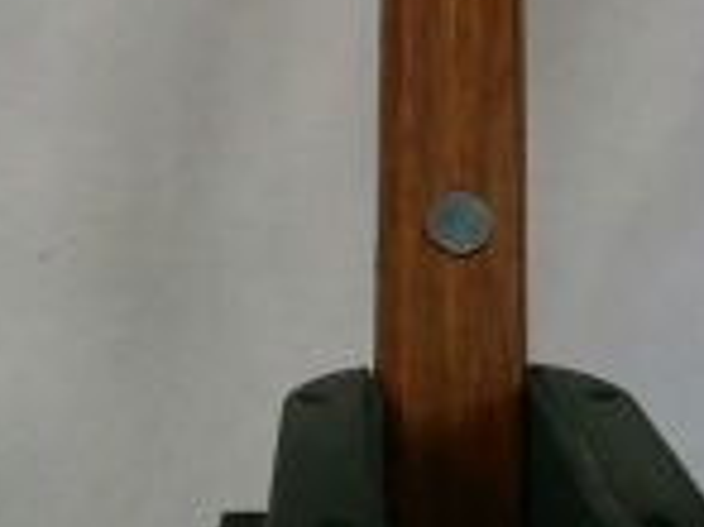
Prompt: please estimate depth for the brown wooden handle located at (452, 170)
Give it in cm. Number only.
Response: 9

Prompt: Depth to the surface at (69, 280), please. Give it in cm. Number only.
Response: 15

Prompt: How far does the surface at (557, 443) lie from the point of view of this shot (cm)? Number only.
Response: 8

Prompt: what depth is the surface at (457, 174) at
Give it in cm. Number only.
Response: 9

